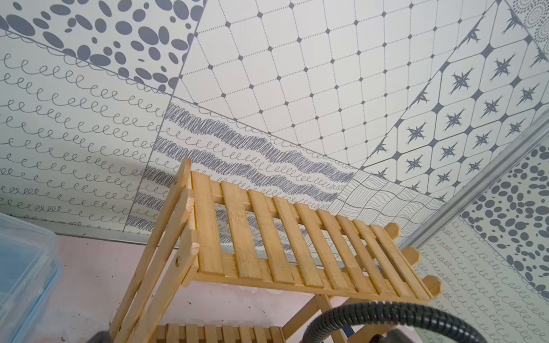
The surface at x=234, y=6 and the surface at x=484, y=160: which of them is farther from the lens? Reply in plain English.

The surface at x=484, y=160 is more distant.

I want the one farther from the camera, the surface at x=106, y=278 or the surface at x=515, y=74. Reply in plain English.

That's the surface at x=515, y=74.

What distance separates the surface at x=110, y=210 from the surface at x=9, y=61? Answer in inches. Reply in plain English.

I get 9.7 inches.

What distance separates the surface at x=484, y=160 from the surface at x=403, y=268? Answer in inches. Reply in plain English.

Close to 24.8 inches.

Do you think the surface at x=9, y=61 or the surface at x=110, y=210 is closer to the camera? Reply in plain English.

The surface at x=9, y=61.

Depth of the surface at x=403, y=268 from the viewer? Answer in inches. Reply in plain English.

Roughly 11.8 inches from the viewpoint.

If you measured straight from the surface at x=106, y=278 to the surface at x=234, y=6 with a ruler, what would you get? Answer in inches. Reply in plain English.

Straight line: 16.2 inches.

